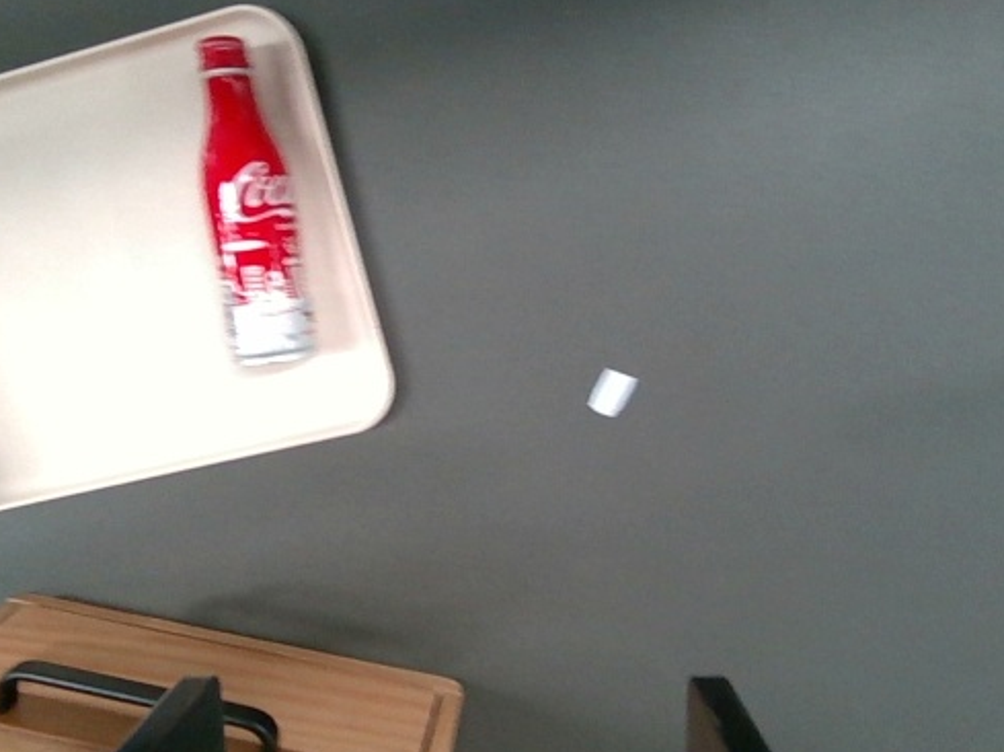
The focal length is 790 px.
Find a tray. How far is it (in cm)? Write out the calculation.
Pixel: (23, 204)
Endpoints: (57, 58), (159, 473)
Size in pixels = √((159 − 57)² + (473 − 58)²) = 427 px
Actual size ≈ 27.8 cm
Distance = focal length × actual size / size in pixels = 790 × 27.8 / 427 = 51.4 cm
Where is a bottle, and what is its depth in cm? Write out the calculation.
Pixel: (247, 177)
Endpoints: (225, 36), (273, 359)
Size in pixels = √((273 − 225)² + (359 − 36)²) = 327 px
Actual size ≈ 19.2 cm
Distance = focal length × actual size / size in pixels = 790 × 19.2 / 327 = 46.4 cm
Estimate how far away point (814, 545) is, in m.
0.539
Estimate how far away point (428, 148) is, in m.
0.496
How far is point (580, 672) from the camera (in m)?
0.574
